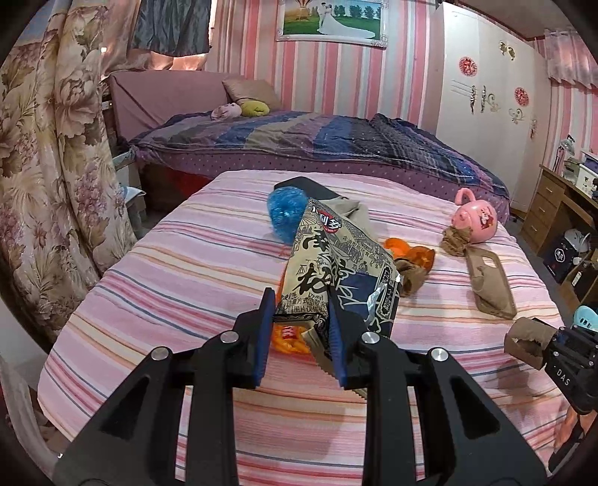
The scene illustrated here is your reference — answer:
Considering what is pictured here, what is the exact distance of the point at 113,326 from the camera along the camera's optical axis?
0.555ft

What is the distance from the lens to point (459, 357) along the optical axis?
0.17 m

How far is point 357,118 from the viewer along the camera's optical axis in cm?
206.7

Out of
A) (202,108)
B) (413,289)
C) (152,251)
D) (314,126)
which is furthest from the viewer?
(202,108)

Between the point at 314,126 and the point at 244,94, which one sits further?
the point at 244,94

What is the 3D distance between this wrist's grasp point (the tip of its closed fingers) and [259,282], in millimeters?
128

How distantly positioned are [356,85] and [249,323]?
2904 mm

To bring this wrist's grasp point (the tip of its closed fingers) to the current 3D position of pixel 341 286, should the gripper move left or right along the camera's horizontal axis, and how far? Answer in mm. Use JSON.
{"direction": "right", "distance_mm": 24}

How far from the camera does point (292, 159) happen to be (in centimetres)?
90.6

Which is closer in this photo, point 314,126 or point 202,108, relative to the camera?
point 314,126

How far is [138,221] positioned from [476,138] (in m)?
2.68

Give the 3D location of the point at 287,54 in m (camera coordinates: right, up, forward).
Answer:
(-0.141, 2.253, 2.179)

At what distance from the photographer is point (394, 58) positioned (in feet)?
6.27

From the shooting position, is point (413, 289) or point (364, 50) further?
point (364, 50)

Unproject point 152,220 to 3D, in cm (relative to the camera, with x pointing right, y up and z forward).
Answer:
(-94.3, 11.1, 127.5)

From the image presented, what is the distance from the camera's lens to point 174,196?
47.02 inches

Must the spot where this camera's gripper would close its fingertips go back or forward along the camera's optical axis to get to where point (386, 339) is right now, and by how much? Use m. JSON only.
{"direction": "back", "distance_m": 0.056}

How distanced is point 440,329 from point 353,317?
0.18 metres

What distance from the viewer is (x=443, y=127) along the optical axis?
172.0cm

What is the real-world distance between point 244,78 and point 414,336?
312.8cm

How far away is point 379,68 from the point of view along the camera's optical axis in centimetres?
204.3

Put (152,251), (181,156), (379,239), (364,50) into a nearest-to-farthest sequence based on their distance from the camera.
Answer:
1. (152,251)
2. (379,239)
3. (181,156)
4. (364,50)

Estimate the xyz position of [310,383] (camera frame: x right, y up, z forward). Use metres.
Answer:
(0.009, -0.115, 0.158)

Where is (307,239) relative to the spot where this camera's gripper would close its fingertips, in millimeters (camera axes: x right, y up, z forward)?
(5, 34, 2)

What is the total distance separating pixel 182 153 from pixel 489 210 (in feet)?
4.01

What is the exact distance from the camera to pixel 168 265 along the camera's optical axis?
25.5 cm

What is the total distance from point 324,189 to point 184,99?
5.917 feet
